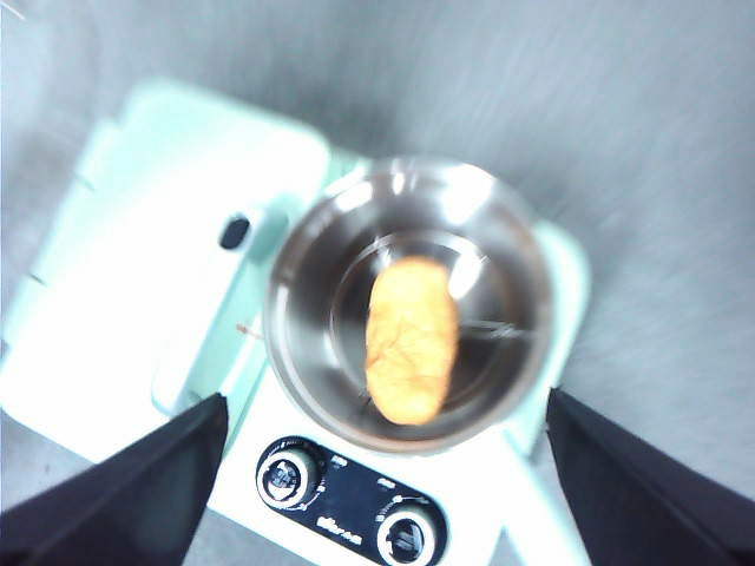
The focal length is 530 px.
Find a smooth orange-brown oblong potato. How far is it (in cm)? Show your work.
Location: (413, 340)
Edge pixels: (365, 340), (458, 340)
Span in pixels = 458 - 365 = 93 px
Real span ~ 5.0 cm
Distance from the camera = focal length * real span / span in pixels = 530 * 5.0 / 93 = 28.5 cm
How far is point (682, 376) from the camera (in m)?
0.380
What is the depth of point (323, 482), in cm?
34.8
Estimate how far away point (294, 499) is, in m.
0.331
